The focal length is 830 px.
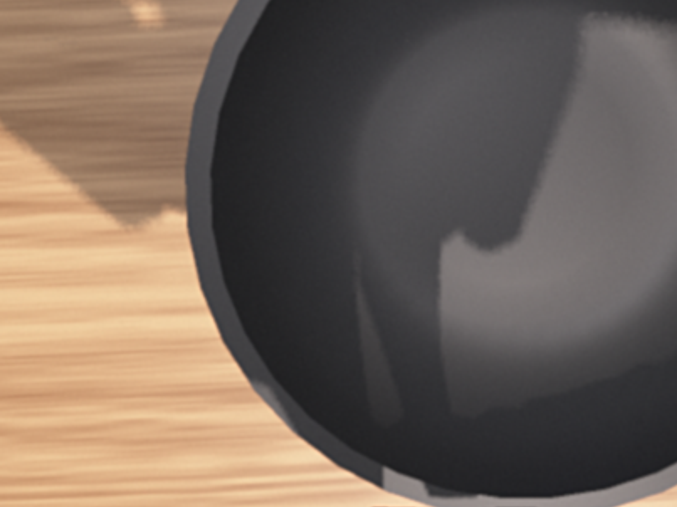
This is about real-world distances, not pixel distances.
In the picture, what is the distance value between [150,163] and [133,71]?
0.043ft

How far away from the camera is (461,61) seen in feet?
0.364

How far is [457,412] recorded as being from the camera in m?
0.119

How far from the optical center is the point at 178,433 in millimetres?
132

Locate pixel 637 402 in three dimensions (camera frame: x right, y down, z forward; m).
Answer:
(0.042, 0.021, 0.116)

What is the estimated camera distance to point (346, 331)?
0.385 feet

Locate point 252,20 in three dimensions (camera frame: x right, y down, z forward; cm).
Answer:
(-1.0, -2.6, 9.4)

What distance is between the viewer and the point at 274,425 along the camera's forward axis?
0.430ft

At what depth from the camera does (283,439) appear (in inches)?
5.18

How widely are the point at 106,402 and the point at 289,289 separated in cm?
3.8

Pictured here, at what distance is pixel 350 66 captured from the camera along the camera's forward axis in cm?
11.0

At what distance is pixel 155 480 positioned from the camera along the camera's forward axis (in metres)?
0.134
